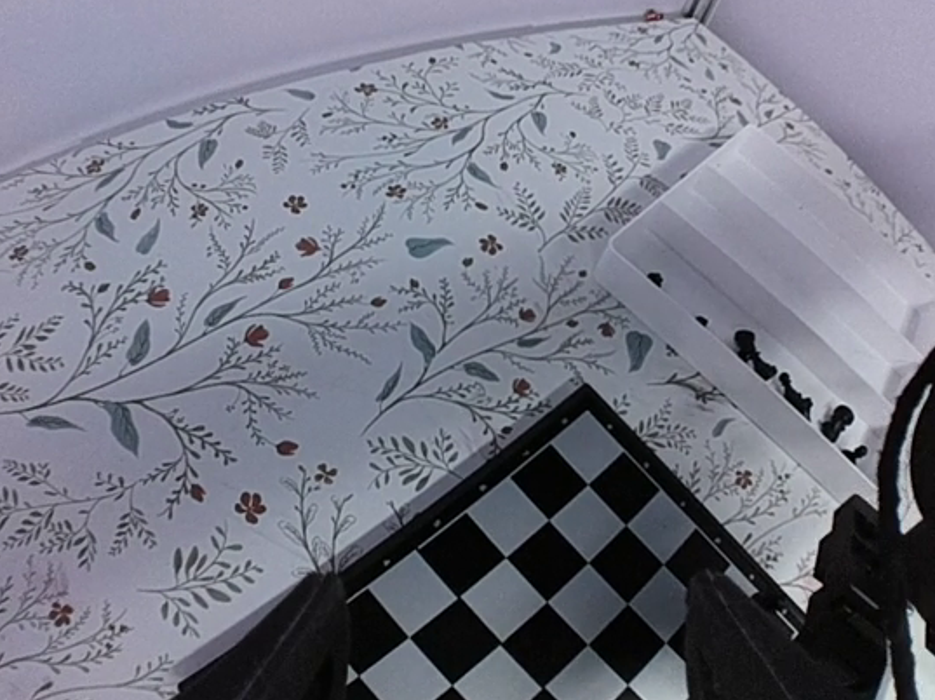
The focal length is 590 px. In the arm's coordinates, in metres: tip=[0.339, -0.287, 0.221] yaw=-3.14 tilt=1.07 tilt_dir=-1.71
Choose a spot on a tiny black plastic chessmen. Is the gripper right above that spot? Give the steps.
Tiny black plastic chessmen: at (747, 340)
Where the gripper would land: (415, 642)
Offset right in the image ≈ 0.220 m
Offset up in the image ≈ 0.202 m
Image right, in the arm's axes = (cos(yaw), sin(yaw)) = (cos(-3.14), sin(-3.14)) = (-1.000, -0.002)
Image up, in the arm's axes = (-sin(yaw), cos(yaw)) = (0.002, -1.000)
Move = offset right × image right + offset up × image up = 0.220 × (-1.000, -0.002) + 0.202 × (0.002, -1.000) = (-0.220, -0.202) m
New position = tip + move = (0.339, -0.287) + (-0.220, -0.202) = (0.119, -0.489) m
Distance to move = √((-0.220)² + (-0.202)²) = 0.299 m
Lined up (within 0.02 m)? 0.299 ≥ 0.02, so no
